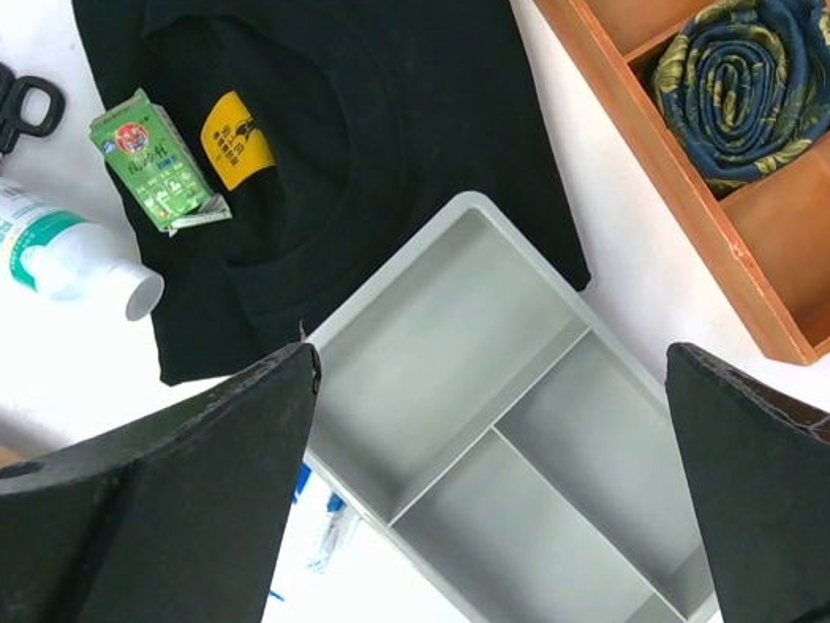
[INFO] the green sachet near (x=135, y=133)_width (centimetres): 3.5
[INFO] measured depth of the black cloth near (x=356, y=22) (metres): 0.320
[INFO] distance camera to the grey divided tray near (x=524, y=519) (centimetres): 33.1
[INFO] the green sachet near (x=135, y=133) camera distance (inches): 12.0
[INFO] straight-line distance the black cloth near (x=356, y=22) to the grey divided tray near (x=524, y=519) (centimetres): 27.7
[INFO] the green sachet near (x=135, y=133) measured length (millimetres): 69
